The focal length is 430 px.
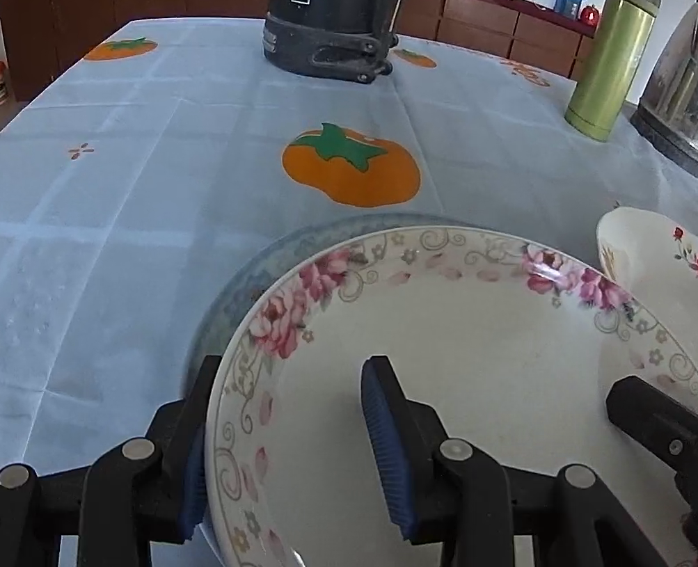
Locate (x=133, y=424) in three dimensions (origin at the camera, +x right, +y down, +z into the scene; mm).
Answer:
(-75, 52, 132)

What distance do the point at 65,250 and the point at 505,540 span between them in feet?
0.699

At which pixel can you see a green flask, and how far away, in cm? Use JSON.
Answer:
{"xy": [612, 56], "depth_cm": 34.1}

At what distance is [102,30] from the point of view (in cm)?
164.6

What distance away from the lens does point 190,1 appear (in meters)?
1.615

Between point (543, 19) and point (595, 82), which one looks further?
point (543, 19)

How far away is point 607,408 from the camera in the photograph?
141 millimetres

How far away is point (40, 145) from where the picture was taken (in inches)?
9.25

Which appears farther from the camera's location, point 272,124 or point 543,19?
point 543,19

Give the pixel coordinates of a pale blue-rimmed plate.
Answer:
[288,244]

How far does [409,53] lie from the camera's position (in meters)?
0.470

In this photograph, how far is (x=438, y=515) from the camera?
2.74 inches

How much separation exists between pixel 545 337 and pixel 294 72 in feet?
1.059

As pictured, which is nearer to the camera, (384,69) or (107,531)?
(107,531)

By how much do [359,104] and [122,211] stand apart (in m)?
0.215

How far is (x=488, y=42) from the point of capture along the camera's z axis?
1834mm

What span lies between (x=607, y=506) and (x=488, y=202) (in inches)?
8.91

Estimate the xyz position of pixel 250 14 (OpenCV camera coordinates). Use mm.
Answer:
(-437, -1277, 1706)

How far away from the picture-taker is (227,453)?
0.092 m

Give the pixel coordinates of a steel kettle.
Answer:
(694, 91)
